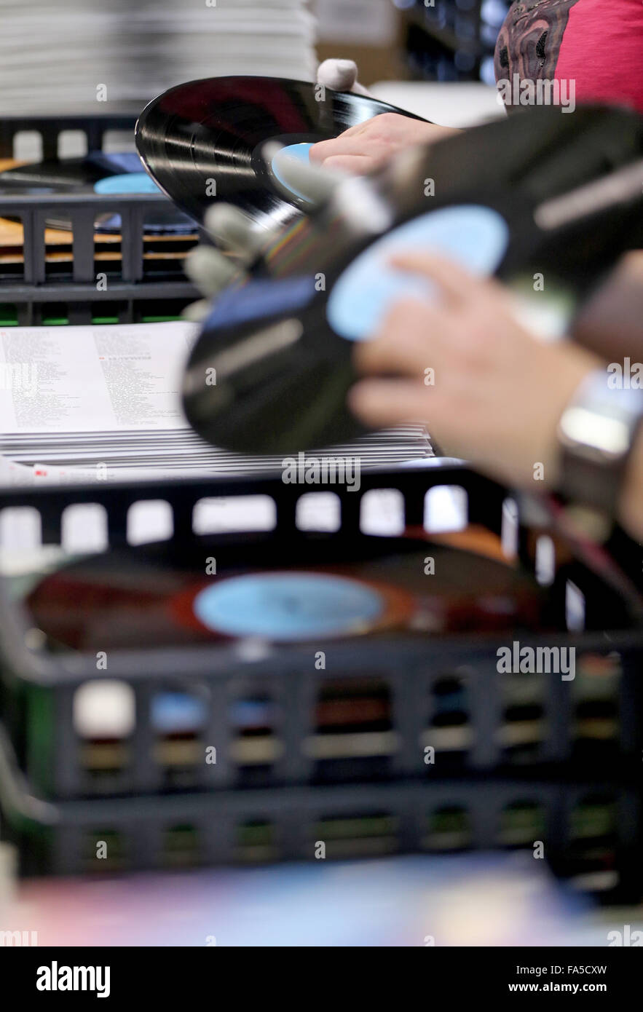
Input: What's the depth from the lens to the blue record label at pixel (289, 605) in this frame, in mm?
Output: 940 millimeters
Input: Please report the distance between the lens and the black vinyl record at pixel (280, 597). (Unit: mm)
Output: 953 millimeters
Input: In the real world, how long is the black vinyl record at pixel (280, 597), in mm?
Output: 291 millimeters
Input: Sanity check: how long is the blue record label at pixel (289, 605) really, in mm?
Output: 107 millimeters
